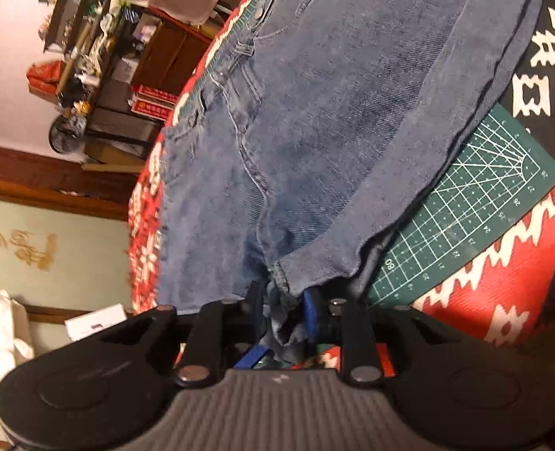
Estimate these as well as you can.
**distance camera the green cutting mat at pixel [468, 203]
A rough figure will do.**
11 cm

**Pixel [468, 130] or pixel [231, 130]: which one is farther away from the camera?**
Pixel [231, 130]

**Farther one, pixel [91, 178] or pixel [383, 101]?**
Pixel [91, 178]

**Tell me how far into the scene pixel [121, 46] sits, measured from the camera. A rough figure will do.**
142 cm

**Which lies at the greater depth: pixel [52, 67] or pixel [352, 141]?**
Pixel [52, 67]

**How far off is pixel [91, 178] from the green cutting mat at pixel [468, 203]? A rough figure will do.**
282 cm

**For the log: distance between pixel [468, 130] and pixel [383, 101]? A rough figure will do.**
5 cm

